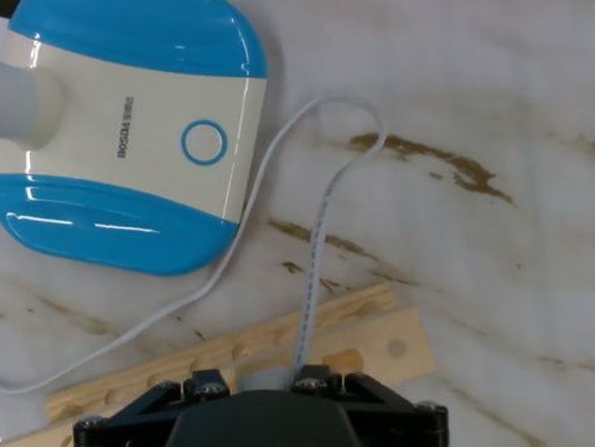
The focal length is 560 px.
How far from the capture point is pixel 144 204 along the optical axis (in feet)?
1.084

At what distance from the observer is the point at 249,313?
37.2 cm

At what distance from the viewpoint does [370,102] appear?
1.185 feet

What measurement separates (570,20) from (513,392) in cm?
24.1

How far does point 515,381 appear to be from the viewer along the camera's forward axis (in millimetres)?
381

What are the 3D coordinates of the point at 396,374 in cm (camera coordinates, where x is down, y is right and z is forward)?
(7.8, 5.1, 29.3)

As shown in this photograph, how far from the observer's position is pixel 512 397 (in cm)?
38.2

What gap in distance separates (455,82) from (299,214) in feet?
0.422

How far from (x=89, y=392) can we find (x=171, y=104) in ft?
0.632

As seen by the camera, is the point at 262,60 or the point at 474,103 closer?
the point at 262,60

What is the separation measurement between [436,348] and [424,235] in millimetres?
76

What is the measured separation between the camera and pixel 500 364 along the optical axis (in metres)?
0.380

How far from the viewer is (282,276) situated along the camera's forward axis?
37.0 centimetres

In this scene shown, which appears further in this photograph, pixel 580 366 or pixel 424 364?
pixel 580 366

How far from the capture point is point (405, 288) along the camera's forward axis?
0.374m

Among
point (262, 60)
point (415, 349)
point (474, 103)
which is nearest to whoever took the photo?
point (415, 349)

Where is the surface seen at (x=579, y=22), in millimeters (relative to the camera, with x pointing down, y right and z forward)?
(-125, 175, 361)

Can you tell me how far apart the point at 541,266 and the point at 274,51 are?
0.725 ft

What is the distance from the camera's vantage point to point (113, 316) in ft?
1.214

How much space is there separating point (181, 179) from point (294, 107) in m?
0.087

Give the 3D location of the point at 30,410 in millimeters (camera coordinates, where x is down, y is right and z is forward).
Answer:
(128, -183, 375)

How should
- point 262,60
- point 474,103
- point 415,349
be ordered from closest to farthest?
point 415,349 → point 262,60 → point 474,103
